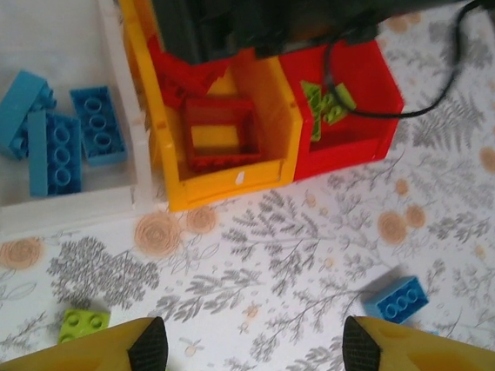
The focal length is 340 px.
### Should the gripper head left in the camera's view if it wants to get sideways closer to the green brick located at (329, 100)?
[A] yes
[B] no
B

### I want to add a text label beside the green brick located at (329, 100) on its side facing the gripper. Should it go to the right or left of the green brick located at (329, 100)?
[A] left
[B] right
A

